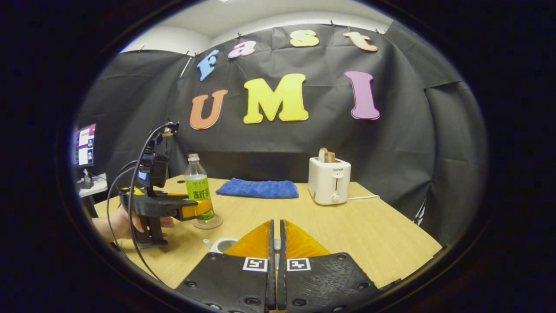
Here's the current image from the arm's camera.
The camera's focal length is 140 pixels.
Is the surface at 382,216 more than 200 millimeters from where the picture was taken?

Yep.

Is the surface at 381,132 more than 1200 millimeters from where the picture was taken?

Nope.

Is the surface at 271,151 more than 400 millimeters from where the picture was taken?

Yep.

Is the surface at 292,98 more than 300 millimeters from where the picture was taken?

Yep.

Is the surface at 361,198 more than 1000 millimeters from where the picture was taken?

Nope.

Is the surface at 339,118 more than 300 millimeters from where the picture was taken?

Yep.

